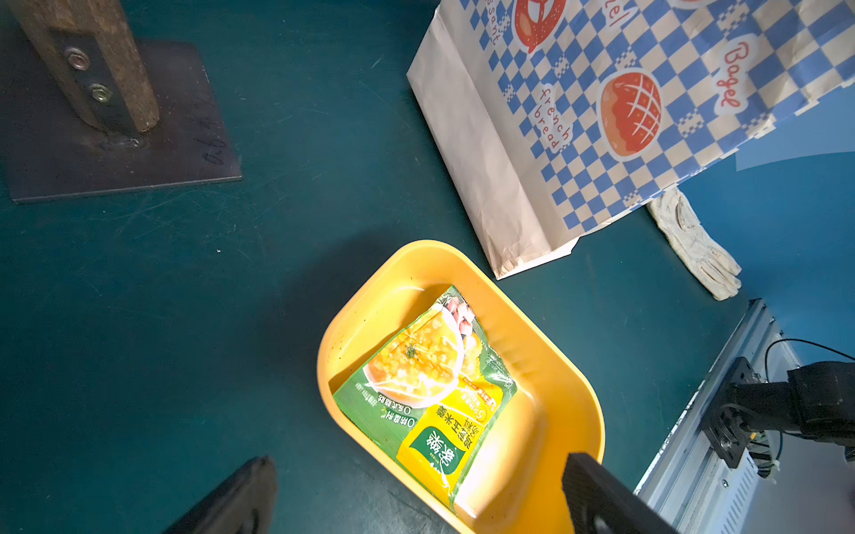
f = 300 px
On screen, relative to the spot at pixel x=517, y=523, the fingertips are higher.
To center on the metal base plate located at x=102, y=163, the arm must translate left.
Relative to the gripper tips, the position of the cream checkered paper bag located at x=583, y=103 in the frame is higher.
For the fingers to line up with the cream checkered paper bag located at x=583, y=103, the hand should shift 13cm right.
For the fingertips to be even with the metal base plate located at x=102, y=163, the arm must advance 18cm.
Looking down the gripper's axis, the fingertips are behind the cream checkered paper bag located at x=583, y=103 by 21cm.
